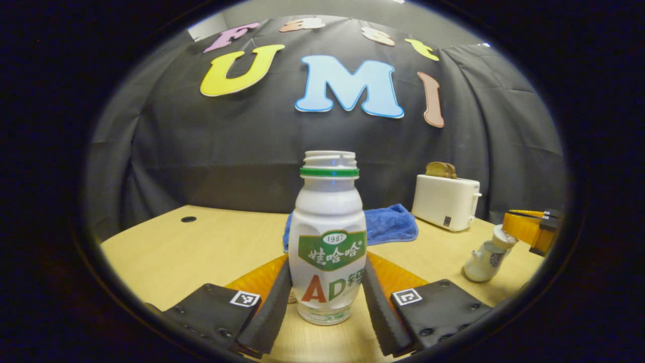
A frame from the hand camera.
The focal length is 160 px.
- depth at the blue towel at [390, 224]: 376 mm.
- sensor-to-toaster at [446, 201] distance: 380 mm.
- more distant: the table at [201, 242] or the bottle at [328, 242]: The table.
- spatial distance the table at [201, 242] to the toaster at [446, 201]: 666 mm.
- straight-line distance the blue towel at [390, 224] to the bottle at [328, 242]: 336 mm.
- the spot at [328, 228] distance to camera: 91 mm.
